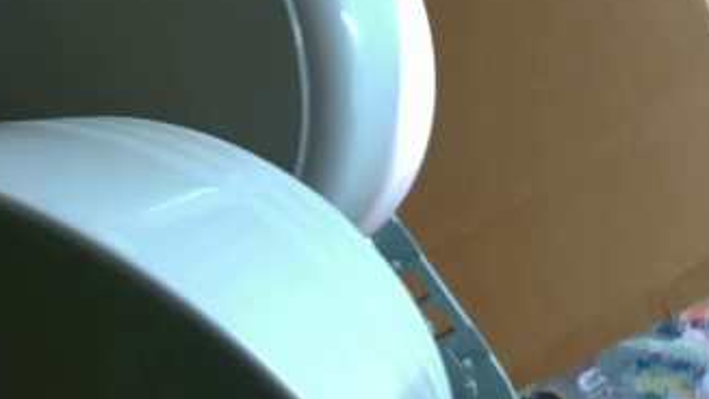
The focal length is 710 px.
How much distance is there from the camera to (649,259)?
763 millimetres

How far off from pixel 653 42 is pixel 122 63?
647mm

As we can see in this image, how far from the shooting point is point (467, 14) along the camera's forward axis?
2.290 feet

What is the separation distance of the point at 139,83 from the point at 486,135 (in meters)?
0.600

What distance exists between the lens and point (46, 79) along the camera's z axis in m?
0.172

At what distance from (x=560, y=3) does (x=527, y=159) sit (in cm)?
16.6

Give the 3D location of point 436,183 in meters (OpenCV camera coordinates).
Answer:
(0.091, -0.018, 0.755)

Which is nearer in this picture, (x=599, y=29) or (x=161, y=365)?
(x=161, y=365)

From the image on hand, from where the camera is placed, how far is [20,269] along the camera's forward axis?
130mm

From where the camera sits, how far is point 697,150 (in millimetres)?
717

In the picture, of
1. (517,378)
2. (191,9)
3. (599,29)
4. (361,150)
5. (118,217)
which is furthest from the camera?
(517,378)

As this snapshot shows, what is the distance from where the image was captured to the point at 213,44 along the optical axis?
15.7cm

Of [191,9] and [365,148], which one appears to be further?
[365,148]

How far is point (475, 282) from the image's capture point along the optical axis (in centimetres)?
79.0

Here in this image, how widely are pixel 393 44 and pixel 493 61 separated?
564 millimetres

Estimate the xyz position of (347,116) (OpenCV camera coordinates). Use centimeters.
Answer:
(-0.1, -1.9, 16.4)

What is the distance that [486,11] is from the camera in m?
0.695

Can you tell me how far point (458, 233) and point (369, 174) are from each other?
599mm

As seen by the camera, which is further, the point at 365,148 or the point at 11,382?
the point at 365,148

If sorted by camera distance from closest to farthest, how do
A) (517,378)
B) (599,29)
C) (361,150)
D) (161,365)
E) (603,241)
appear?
(161,365) < (361,150) < (599,29) < (603,241) < (517,378)

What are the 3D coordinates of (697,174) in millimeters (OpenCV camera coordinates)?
(375, -27, 725)

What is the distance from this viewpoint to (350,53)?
6.19 inches

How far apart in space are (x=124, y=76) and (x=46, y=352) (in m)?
0.062
